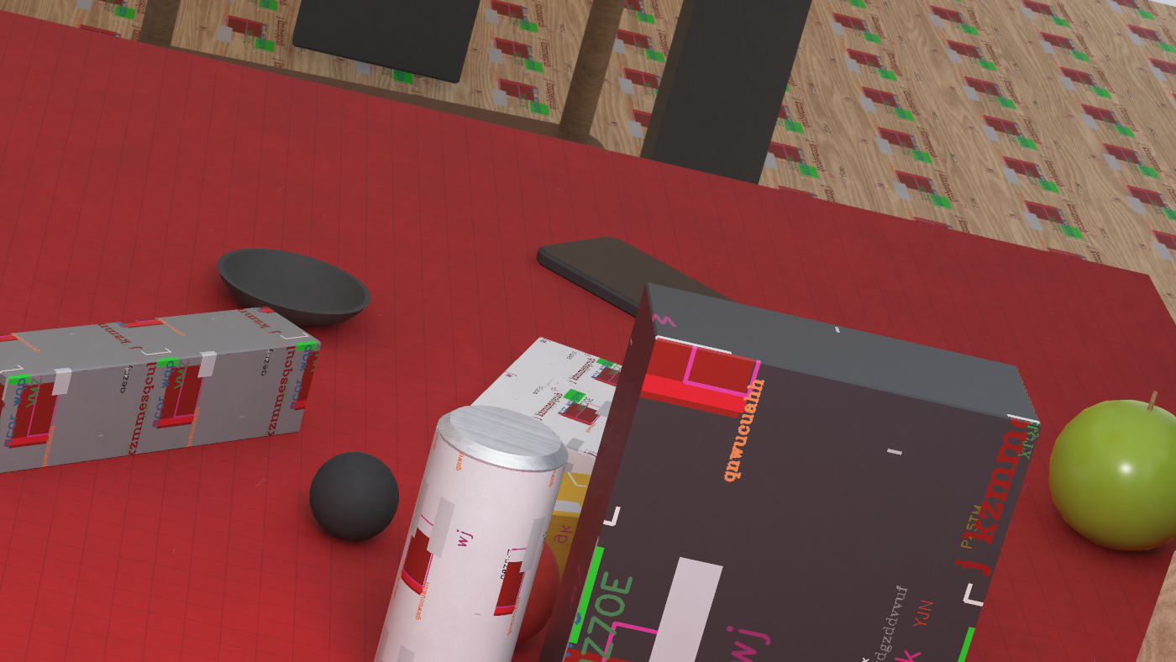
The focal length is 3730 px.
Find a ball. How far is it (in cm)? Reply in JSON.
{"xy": [354, 496], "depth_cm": 163.2}
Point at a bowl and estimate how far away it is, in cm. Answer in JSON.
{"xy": [293, 286], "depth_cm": 191.3}
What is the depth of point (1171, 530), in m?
1.859
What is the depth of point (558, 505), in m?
1.653
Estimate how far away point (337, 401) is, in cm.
179.9
